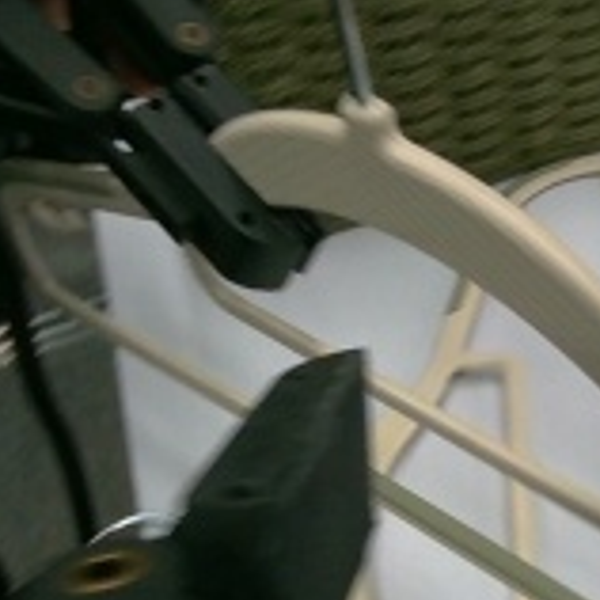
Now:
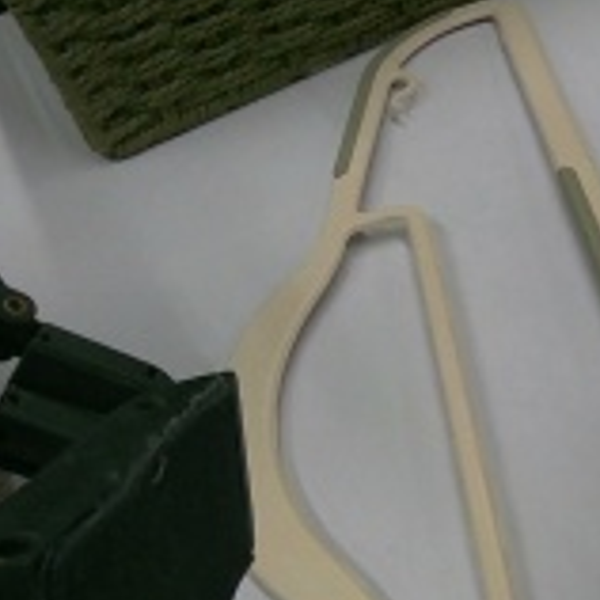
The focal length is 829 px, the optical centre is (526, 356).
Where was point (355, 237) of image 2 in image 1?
[457, 374]
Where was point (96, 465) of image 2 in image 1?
on the gripper
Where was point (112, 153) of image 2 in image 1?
hidden
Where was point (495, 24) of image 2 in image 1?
out of view
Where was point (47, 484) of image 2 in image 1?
on the gripper
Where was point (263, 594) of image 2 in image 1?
out of view
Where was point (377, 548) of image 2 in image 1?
out of view
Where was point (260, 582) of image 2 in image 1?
out of view
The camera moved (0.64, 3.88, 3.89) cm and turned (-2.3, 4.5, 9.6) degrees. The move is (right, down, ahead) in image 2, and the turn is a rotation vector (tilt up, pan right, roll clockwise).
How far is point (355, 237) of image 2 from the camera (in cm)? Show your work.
In image 1: (457, 374)
Lens distortion: small
With the camera's turn undone = (457, 374) rotated by (2.3, -4.5, -9.6) degrees = (392, 358)
Parallax in y = 358 - 237 = 121 px
Pixels from centre = 358 - 356 = 2 px
Depth = (focal length * move down - pixels from centre * move ahead) / parallax = (829 * 3.88 - 2 * 3.89) / 121 = (3216.52 - 7.78) / 121 = 3208.74 / 121 = 26.5 cm
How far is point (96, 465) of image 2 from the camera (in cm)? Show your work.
In image 1: it moves with the camera, so can't triangulate
Depth by eye: about 7.3 cm
